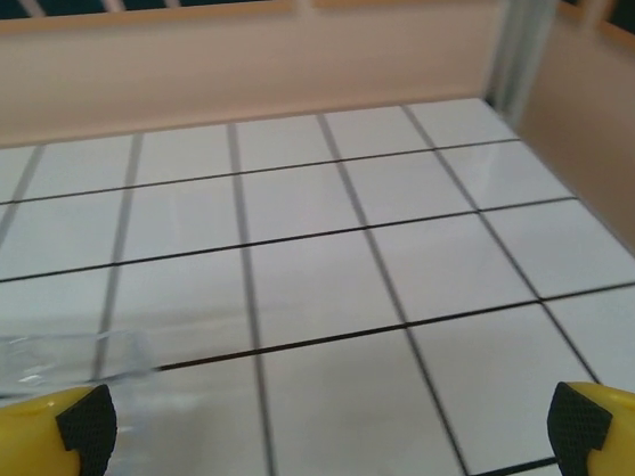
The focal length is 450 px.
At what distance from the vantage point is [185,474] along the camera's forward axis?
0.233 meters

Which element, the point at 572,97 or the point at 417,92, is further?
the point at 417,92

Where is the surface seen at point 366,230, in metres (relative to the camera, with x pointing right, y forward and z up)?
(0.040, 0.368, 0.006)

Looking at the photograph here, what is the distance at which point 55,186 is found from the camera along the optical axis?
16.49 inches

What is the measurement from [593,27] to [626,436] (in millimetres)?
479

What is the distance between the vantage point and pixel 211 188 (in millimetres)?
412

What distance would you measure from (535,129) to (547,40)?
0.096 metres

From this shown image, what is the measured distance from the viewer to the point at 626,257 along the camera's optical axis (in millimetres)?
340

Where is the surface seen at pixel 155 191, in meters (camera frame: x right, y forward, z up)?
(-0.147, 0.409, 0.042)

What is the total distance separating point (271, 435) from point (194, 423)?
45mm

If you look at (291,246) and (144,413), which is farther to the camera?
(291,246)

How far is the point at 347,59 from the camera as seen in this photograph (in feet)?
1.669

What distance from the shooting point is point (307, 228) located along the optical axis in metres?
0.370

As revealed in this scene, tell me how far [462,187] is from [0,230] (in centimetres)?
40.0

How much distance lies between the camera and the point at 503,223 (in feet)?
1.217

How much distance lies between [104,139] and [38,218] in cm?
12.7

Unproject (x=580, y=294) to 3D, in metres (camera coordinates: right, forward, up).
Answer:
(0.187, 0.315, -0.040)

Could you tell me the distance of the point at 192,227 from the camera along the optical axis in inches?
14.72

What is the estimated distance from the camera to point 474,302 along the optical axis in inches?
12.28

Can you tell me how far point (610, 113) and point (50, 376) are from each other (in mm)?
500

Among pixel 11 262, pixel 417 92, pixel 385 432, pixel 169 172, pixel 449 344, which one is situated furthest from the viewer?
pixel 417 92

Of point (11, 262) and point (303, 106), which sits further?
point (303, 106)

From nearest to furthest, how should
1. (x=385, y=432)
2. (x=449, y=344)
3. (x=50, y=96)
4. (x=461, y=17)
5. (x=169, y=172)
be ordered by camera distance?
(x=385, y=432), (x=449, y=344), (x=169, y=172), (x=50, y=96), (x=461, y=17)
